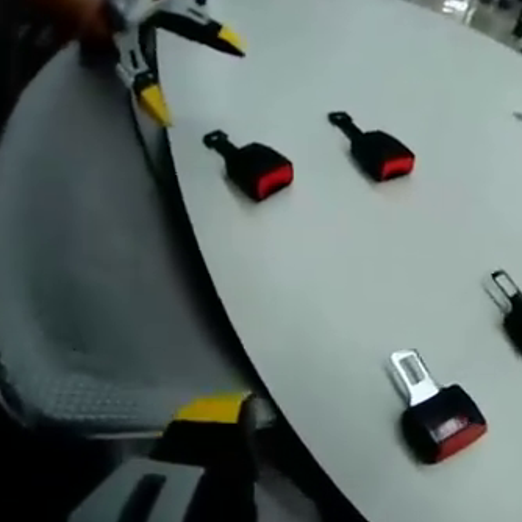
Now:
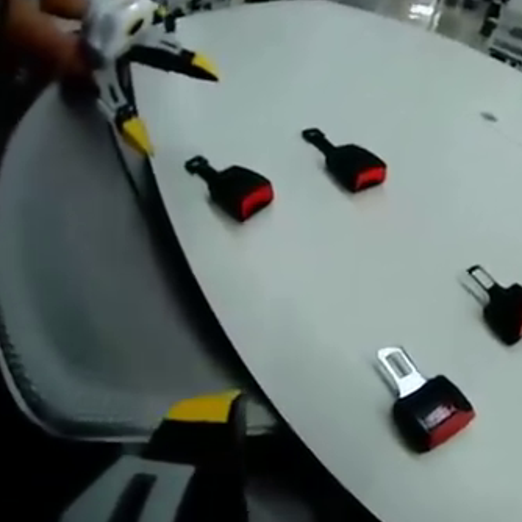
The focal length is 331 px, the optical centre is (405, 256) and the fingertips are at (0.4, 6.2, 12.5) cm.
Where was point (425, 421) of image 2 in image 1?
[435, 432]
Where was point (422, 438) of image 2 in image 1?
[431, 449]
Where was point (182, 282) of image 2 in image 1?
[190, 265]
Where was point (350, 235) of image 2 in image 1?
[372, 226]
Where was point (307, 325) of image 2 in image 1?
[319, 320]
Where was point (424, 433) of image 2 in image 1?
[433, 445]
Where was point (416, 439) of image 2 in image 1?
[424, 451]
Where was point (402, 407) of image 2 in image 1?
[412, 415]
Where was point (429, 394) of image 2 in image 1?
[441, 404]
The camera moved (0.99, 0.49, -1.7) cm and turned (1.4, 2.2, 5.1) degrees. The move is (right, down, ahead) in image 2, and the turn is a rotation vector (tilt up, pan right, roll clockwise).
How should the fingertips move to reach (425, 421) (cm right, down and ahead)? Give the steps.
In image 1: (435, 432)
Lens distortion: too large to triangulate
Depth by eye ≈ 21.3 cm
Right of the camera ≈ 1.4 cm
Down from the camera ≈ 11.7 cm
Offset = (right, down, depth) − fingertips = (1.4, 11.7, 21.3) − (0.4, 6.2, 12.5) = (1.0, 5.5, 8.8) cm
Between the fingers? no
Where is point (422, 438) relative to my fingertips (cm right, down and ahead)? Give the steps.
In image 1: (431, 449)
Lens distortion: too large to triangulate
Depth by eye ≈ 20.8 cm
Right of the camera ≈ 1.2 cm
Down from the camera ≈ 12.9 cm
Offset = (right, down, depth) − fingertips = (1.2, 12.9, 20.8) − (0.4, 6.2, 12.5) = (0.8, 6.7, 8.3) cm
Between the fingers? no
